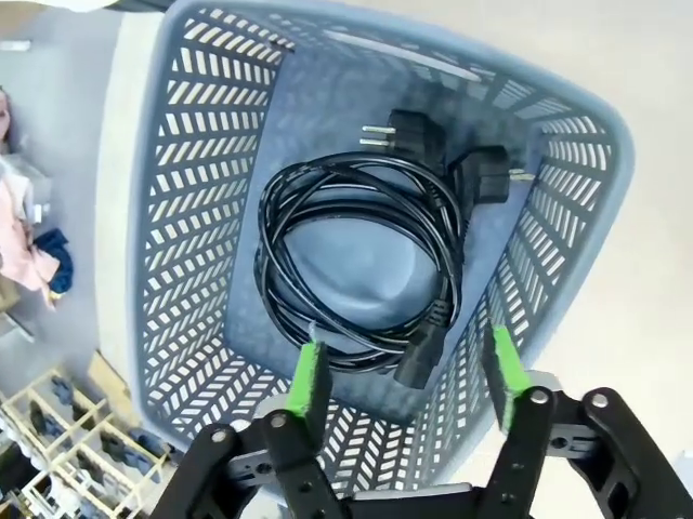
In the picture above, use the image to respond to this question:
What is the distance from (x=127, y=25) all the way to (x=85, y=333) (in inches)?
65.67

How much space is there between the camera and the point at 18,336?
7.608 feet

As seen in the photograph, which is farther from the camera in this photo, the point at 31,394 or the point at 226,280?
the point at 31,394

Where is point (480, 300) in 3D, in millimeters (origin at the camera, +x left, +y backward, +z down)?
(-99, -283, 26)

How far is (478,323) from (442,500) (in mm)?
202

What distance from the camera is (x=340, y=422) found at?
0.333m

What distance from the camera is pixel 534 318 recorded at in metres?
0.165

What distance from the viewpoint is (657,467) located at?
0.066m

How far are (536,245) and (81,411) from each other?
2.733 m

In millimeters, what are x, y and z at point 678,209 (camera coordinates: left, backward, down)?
(-246, -215, -42)

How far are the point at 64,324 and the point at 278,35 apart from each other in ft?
8.186

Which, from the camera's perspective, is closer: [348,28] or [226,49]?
[348,28]

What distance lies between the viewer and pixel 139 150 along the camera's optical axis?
18.4 centimetres

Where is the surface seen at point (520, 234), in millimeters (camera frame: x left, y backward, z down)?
(-113, -240, -20)

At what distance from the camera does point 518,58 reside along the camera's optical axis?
122 mm

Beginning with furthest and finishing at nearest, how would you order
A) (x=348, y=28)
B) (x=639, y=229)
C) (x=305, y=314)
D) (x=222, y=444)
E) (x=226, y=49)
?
(x=305, y=314), (x=639, y=229), (x=226, y=49), (x=348, y=28), (x=222, y=444)

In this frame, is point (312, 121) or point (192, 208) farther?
point (312, 121)

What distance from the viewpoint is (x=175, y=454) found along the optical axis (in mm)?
2076

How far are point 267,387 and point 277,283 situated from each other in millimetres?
100

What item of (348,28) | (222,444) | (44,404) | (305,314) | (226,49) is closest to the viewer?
(222,444)

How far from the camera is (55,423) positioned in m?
1.781

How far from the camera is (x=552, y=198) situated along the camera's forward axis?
19.5 centimetres

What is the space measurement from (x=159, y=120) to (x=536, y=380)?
0.685 ft
